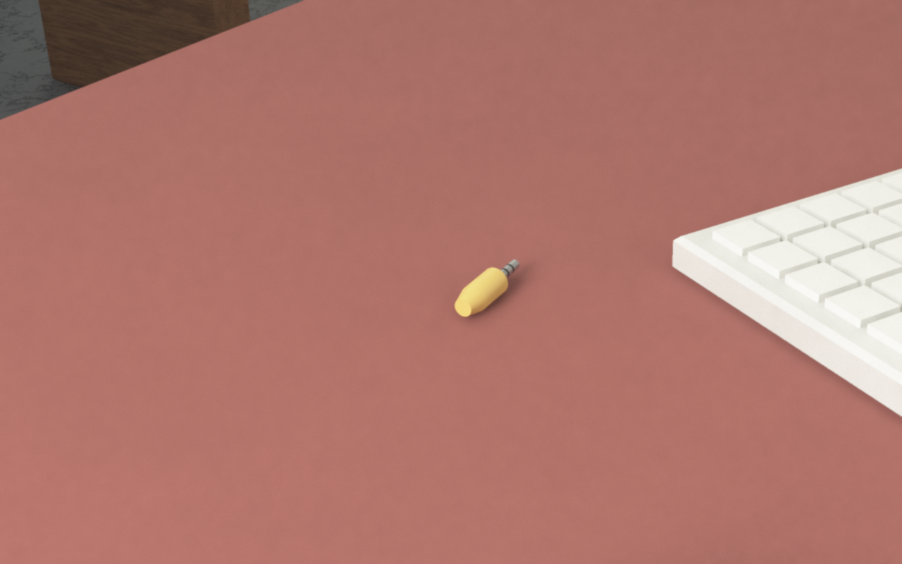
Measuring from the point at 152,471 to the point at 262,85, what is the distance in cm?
30.9

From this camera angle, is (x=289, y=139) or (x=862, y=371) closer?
(x=862, y=371)

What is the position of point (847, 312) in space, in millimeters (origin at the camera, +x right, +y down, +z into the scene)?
(122, 9, 463)

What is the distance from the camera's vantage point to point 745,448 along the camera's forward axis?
0.431 meters

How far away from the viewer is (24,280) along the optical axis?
0.543 m

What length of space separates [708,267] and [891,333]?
0.075 meters

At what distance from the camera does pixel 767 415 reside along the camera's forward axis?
1.461 ft

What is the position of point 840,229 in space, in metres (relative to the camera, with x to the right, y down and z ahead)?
(0.133, -0.018, 0.515)

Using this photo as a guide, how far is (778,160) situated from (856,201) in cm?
7.7

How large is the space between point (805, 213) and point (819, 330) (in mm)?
74

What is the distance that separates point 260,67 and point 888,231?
33.6 cm

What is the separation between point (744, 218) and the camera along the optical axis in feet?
1.736

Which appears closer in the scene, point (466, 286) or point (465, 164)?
point (466, 286)

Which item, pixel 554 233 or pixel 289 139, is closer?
pixel 554 233

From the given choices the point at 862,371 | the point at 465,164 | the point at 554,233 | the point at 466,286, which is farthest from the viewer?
the point at 465,164

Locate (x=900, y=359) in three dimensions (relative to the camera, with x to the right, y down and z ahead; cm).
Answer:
(13.2, 2.3, 44.3)

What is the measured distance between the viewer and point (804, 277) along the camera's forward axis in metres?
0.483

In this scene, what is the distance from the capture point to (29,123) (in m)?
0.677

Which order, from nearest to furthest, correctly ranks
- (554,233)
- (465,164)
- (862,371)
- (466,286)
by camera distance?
(862,371)
(466,286)
(554,233)
(465,164)

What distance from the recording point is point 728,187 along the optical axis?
58.5 centimetres

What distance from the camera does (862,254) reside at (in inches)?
19.49

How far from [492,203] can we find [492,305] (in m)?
0.081

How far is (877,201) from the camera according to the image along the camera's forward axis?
530mm
